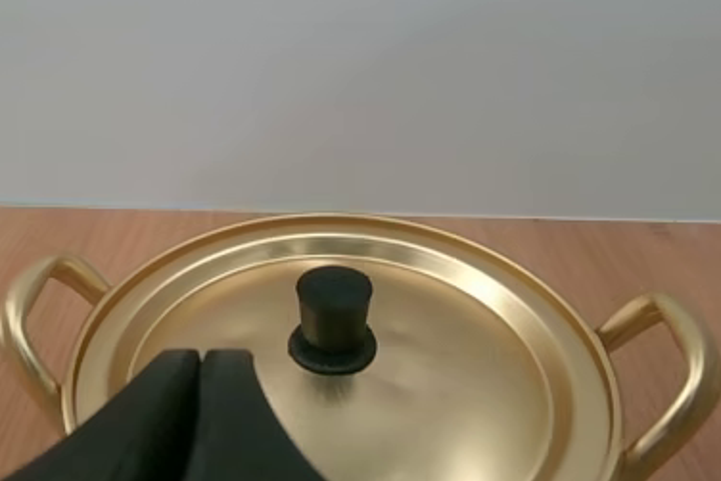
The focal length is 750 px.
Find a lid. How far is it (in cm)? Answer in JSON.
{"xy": [449, 399], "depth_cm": 21.6}
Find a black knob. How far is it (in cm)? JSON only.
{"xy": [334, 342], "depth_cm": 22.1}
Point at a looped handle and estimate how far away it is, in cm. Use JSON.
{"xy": [73, 271], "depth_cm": 25.5}
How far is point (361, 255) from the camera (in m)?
0.284
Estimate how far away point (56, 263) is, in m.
0.239
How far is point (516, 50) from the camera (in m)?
0.388
